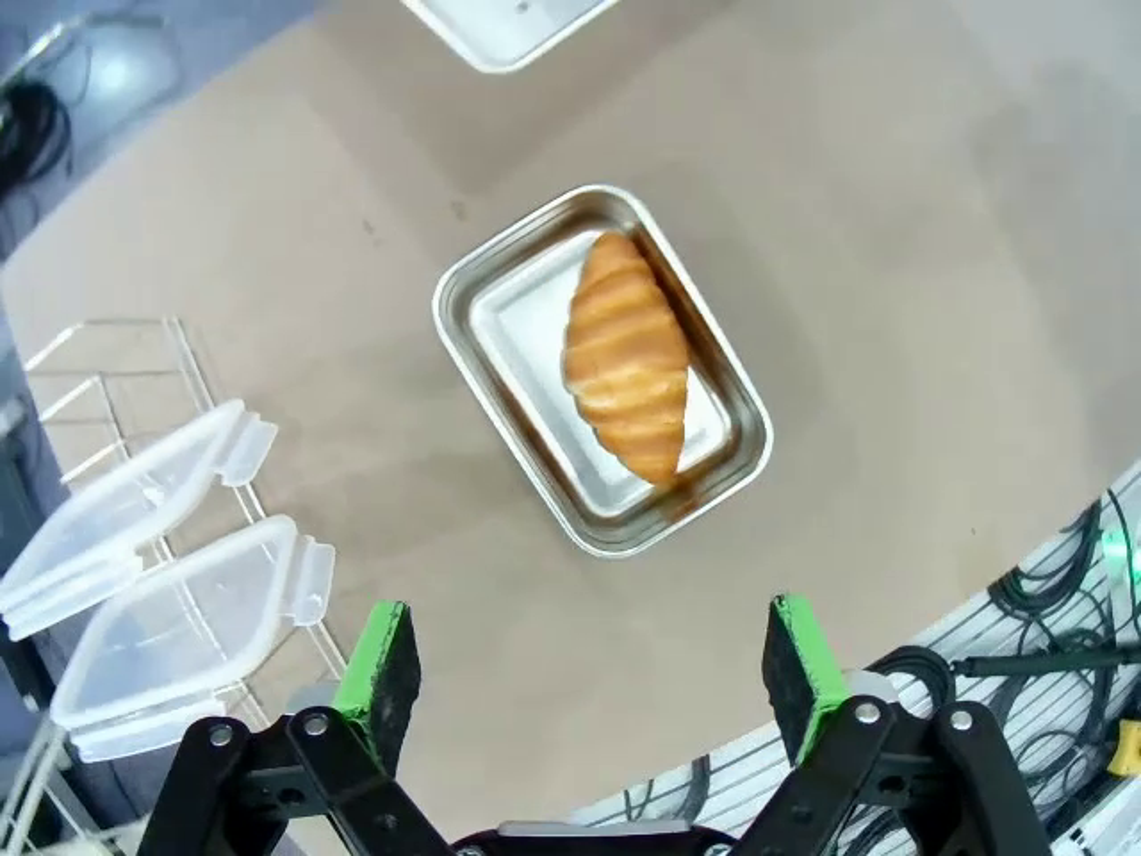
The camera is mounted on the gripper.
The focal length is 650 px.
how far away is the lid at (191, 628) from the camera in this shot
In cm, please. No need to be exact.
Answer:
40 cm
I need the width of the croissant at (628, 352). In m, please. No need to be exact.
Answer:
0.07 m
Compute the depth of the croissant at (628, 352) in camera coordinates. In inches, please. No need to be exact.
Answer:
14 in
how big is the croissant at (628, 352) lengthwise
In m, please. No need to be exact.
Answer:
0.12 m
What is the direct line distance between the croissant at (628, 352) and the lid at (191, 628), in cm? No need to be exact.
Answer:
37 cm
